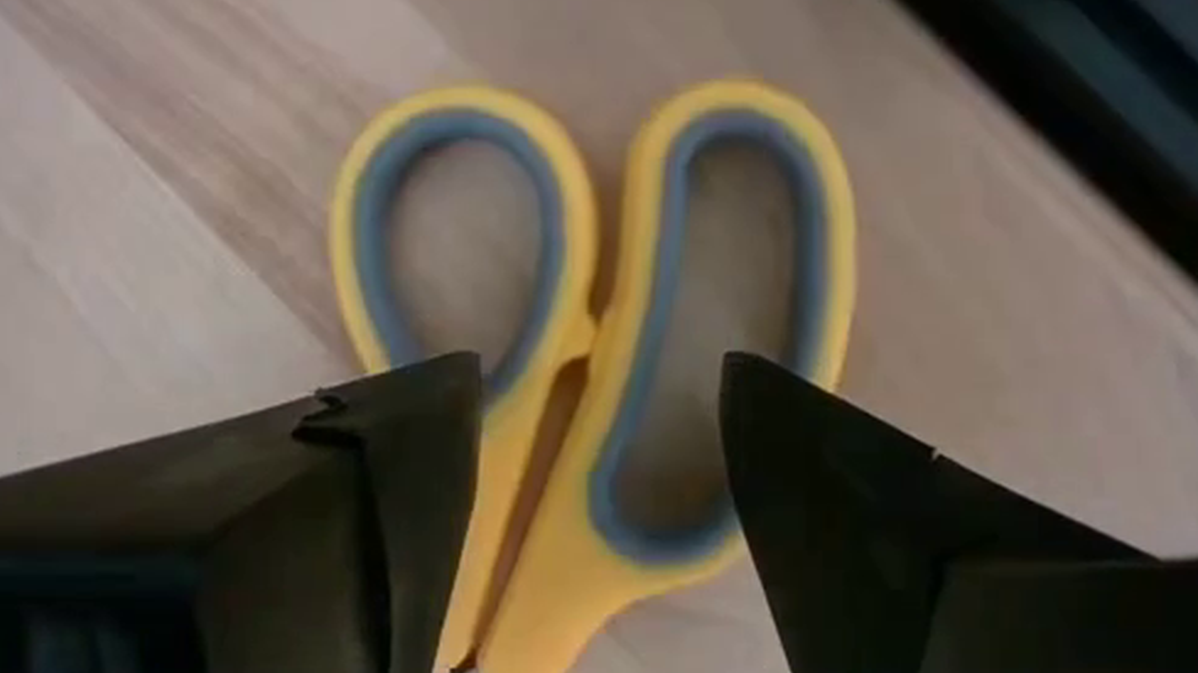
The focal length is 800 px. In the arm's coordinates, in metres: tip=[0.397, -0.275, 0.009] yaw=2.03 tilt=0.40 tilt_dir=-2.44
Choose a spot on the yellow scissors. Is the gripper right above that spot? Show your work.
Yellow scissors: at (592, 335)
Where the gripper would land: (609, 391)
Offset right in the picture ~ -0.003 m
Offset up in the picture ~ 0.008 m
Picture right, in the arm's axes = (cos(yaw), sin(yaw)) = (cos(2.03), sin(2.03)) = (-0.443, 0.896)
Picture up, in the arm's axes = (-sin(yaw), cos(yaw)) = (-0.896, -0.443)
Move = offset right * picture right + offset up * picture up = -0.003 * (-0.443, 0.896) + 0.008 * (-0.896, -0.443) = (-0.006, -0.006) m
Goal = tip + move = (0.397, -0.275) + (-0.006, -0.006) = (0.391, -0.281) m
Distance to move = sqrt((-0.006)**2 + (-0.006)**2) = 0.008 m
Lined up (within 0.02 m)? 0.008 < 0.02, so yes
